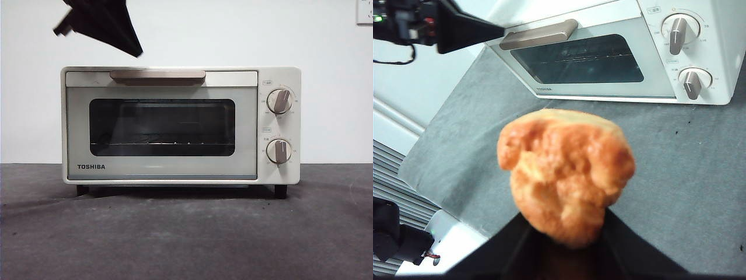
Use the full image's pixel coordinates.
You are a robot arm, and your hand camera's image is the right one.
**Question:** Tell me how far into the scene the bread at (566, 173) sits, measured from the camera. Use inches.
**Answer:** About 3.2 in from the camera.

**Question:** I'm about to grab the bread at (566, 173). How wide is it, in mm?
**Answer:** About 44 mm, judging by the image.

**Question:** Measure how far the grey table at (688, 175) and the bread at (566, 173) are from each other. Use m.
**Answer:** My estimate is 0.304 m.

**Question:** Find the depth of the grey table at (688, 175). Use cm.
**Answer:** 33.8 cm or so.

